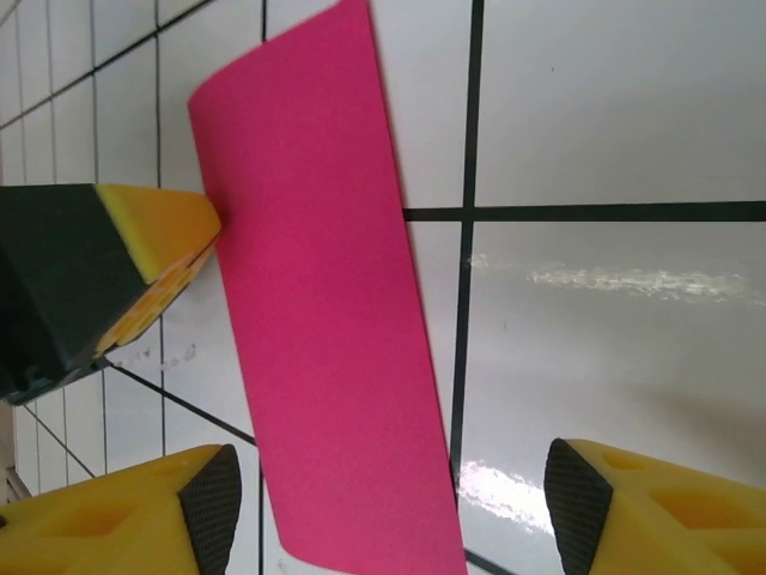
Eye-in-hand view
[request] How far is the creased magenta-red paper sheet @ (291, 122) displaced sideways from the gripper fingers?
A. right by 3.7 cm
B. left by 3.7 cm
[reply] B
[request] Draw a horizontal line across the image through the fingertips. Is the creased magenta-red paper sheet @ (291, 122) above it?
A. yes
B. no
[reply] A
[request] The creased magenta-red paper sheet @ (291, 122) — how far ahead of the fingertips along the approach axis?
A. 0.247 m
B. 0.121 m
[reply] B
